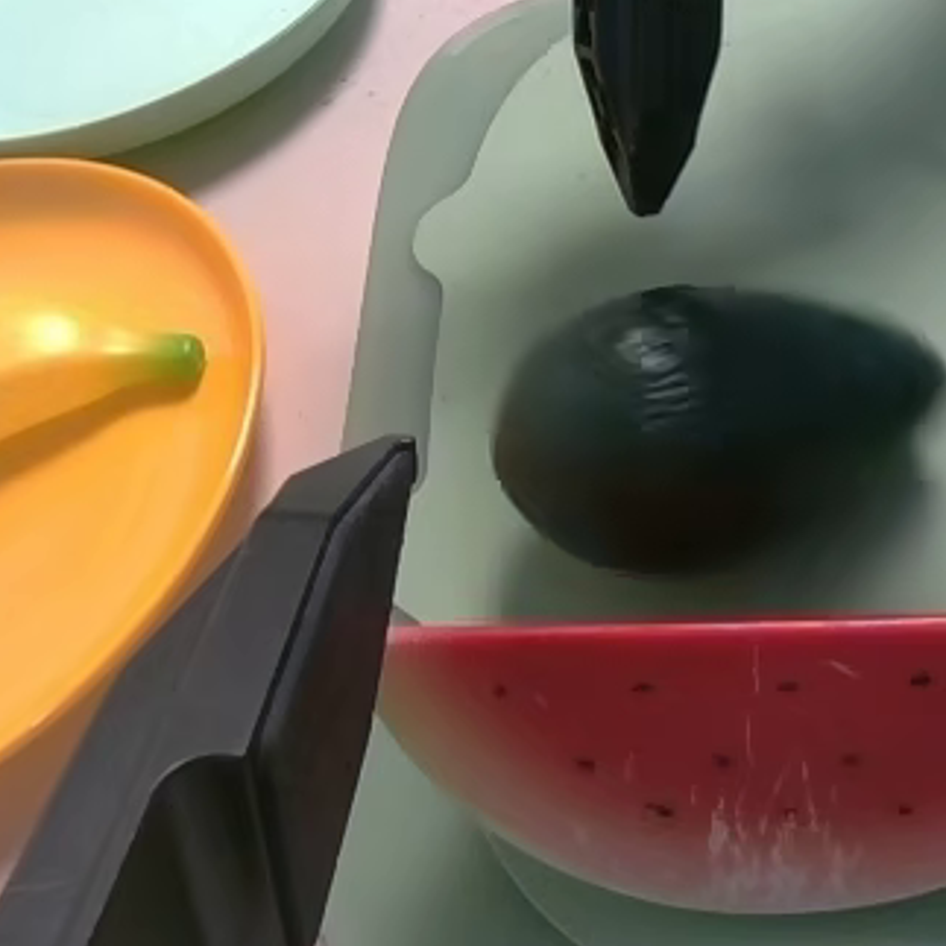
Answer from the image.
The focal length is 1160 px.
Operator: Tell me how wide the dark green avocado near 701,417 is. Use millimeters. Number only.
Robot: 59
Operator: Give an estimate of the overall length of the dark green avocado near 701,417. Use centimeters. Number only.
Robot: 9.0
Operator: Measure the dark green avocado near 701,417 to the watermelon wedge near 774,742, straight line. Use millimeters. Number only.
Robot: 89
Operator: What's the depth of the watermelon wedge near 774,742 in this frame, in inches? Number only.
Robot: 5.9
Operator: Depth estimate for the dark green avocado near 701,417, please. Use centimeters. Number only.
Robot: 22.8
